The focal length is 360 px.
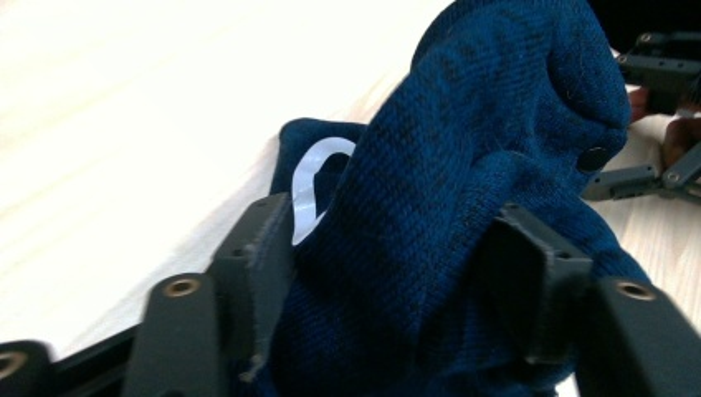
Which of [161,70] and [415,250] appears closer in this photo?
[415,250]

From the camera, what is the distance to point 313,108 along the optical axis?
231 mm

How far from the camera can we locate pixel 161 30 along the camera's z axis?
9.19 inches

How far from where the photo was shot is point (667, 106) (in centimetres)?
25.8

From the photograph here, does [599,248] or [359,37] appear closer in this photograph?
[599,248]

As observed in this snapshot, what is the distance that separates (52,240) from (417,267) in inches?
6.73

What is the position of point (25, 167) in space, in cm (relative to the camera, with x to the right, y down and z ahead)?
(-15.8, -1.5, 17.3)

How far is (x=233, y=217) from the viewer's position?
0.185 metres

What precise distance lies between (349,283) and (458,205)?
0.105 ft

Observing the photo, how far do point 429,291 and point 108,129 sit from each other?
0.193 meters

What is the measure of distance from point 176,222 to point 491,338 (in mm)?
153

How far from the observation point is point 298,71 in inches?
9.56

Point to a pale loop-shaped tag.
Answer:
(314, 186)

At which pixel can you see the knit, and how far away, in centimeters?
(463,191), 8.8 centimeters

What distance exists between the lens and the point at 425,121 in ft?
0.255

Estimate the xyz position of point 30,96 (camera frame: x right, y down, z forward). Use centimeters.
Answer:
(-17.2, -5.5, 19.1)

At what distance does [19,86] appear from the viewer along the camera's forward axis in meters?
0.192

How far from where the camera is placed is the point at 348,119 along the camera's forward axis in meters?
0.233
